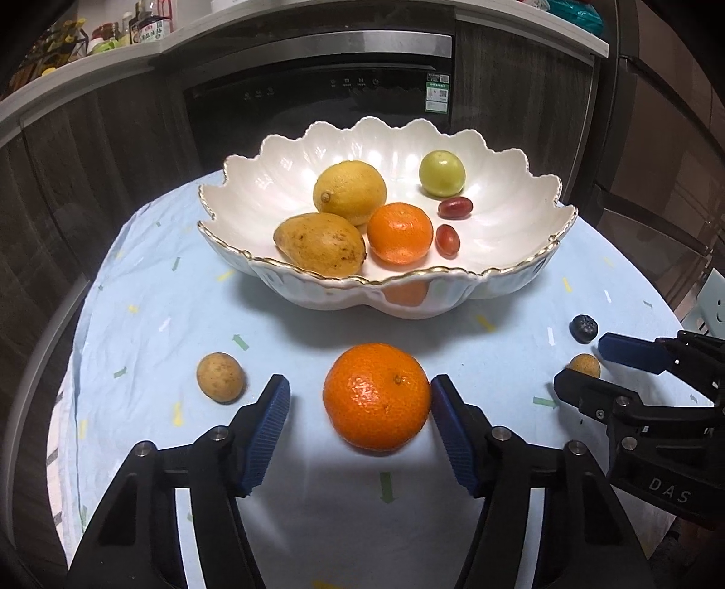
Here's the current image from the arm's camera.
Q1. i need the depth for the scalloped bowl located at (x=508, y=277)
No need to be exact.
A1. 11 centimeters.

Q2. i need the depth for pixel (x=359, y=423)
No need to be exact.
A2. 10 centimeters.

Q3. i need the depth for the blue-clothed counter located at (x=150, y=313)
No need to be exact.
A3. 17 centimeters.

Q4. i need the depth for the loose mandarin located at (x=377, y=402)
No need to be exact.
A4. 10 centimeters.

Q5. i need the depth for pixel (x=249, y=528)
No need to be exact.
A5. 9 centimeters.

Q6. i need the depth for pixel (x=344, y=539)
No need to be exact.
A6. 9 centimeters.

